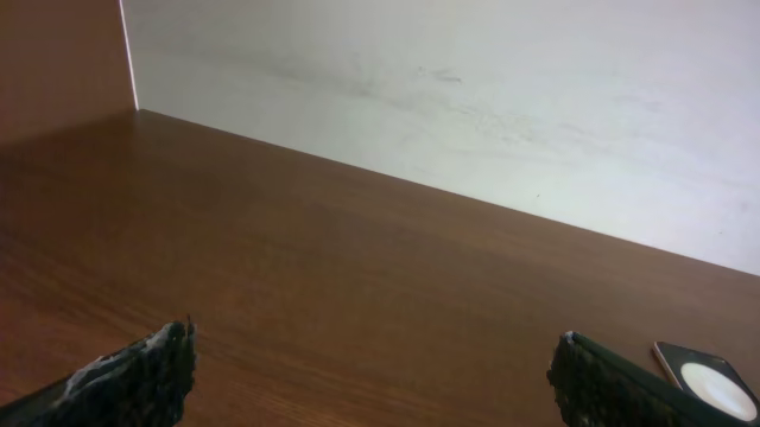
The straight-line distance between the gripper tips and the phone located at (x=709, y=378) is 42.0 centimetres.
